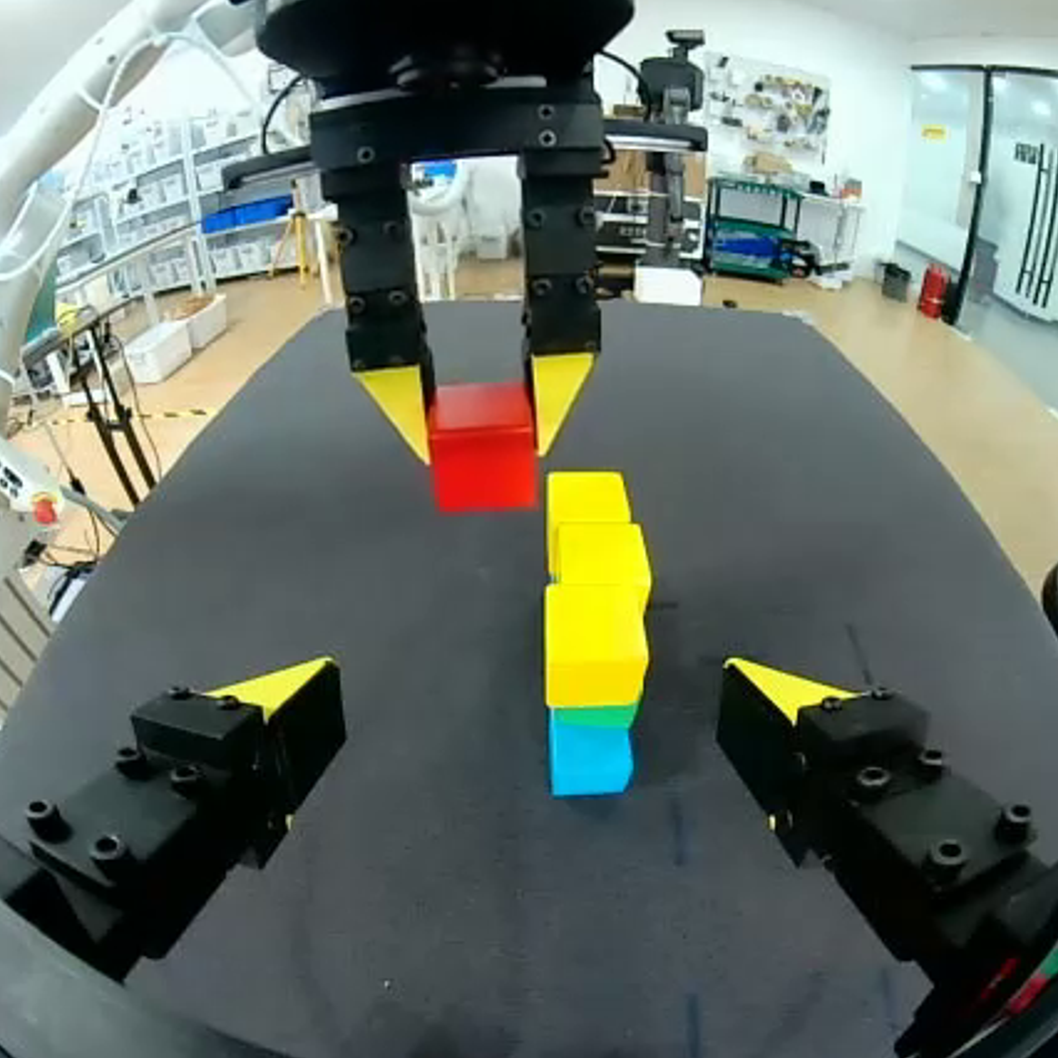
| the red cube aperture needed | 3.1 cm |
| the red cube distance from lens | 15.3 cm |
